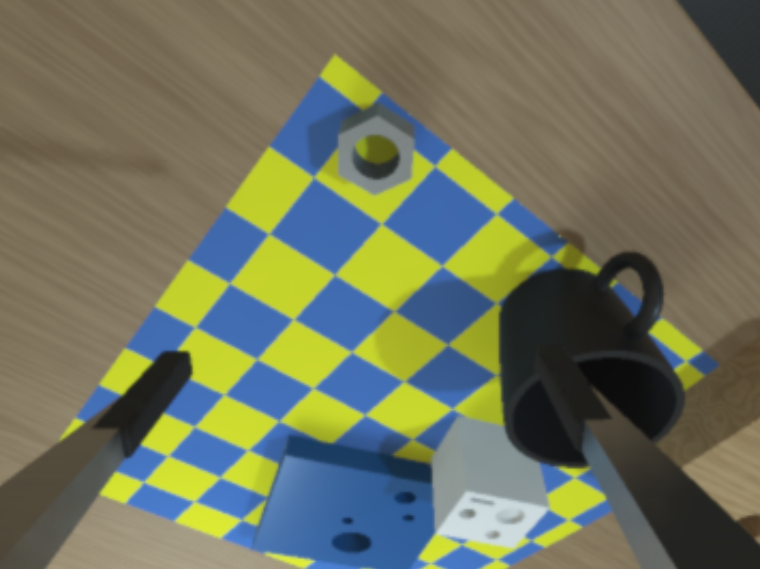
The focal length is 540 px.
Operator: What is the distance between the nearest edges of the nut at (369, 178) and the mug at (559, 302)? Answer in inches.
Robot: Approximately 4.2 in.
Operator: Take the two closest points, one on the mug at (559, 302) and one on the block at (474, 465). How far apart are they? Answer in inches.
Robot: Approximately 2.8 in.
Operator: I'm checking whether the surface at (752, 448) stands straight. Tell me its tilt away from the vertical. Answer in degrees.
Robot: Approximately 90 degrees.
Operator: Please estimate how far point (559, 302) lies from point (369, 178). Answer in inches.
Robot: Approximately 5.1 in.
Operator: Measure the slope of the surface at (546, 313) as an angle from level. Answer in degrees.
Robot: Approximately 83 degrees.
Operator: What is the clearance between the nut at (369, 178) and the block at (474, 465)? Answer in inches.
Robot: Approximately 8.5 in.
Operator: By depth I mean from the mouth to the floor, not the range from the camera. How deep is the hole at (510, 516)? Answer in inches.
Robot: Approximately 0.2 in.
